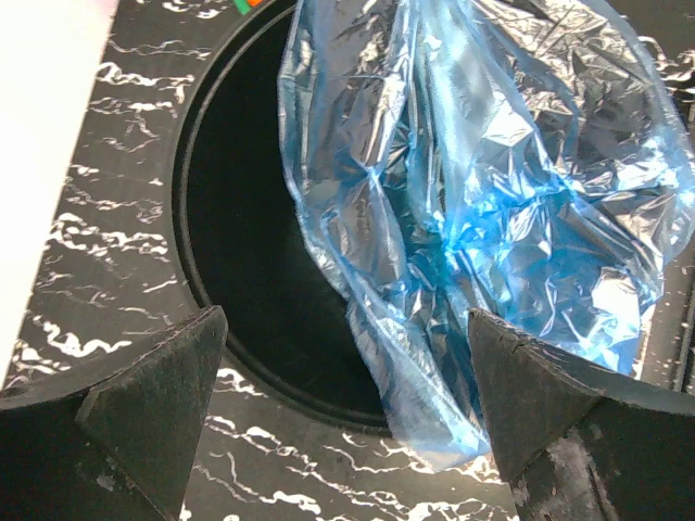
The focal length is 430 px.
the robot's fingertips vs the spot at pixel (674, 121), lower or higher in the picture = lower
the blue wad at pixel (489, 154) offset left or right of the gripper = 64 millimeters right
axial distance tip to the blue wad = 77 millimeters
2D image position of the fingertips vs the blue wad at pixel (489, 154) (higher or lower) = lower
